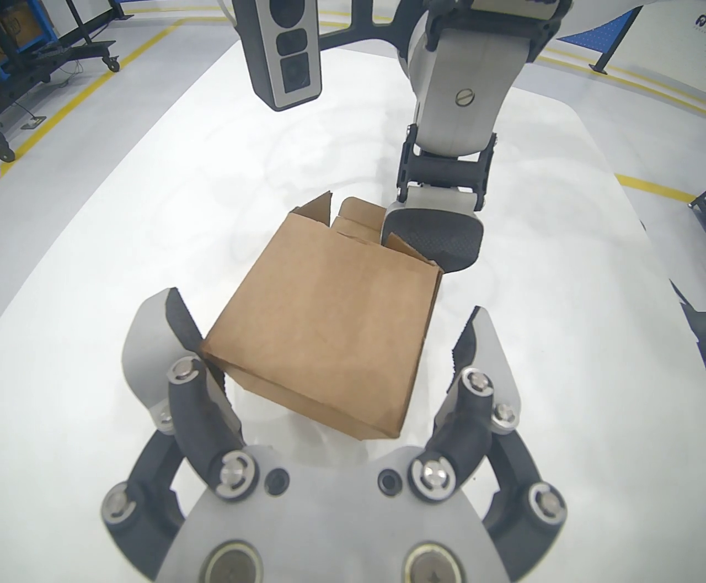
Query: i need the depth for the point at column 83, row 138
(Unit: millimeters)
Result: 1255 millimeters.
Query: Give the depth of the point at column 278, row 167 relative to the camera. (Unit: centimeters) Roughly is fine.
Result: 27 centimeters.
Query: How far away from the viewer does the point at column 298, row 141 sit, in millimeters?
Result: 295 millimeters.
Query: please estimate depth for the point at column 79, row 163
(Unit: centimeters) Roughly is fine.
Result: 116 centimeters.
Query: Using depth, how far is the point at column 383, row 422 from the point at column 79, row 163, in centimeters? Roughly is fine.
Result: 177 centimeters.
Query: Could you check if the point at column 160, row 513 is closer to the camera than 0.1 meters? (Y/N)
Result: Y.
